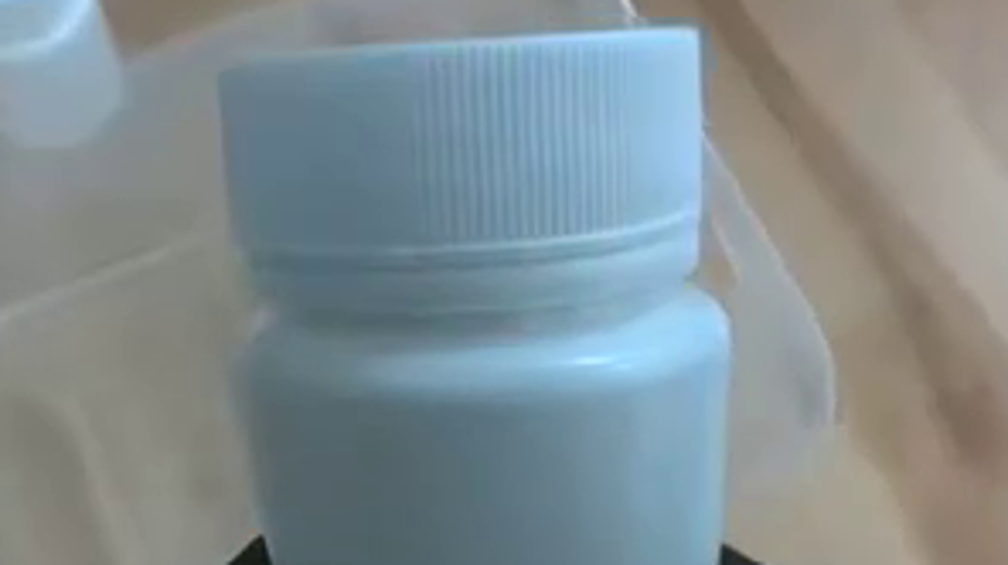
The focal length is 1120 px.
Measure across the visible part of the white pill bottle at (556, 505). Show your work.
Actual size ≈ 3.6 cm
Edge pixels: (262, 526), (724, 494)
Apparent size = √((724 − 262)² + (526 − 494)²) = 463 px
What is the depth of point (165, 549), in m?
0.291
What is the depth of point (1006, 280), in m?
0.327
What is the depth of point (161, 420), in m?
0.298
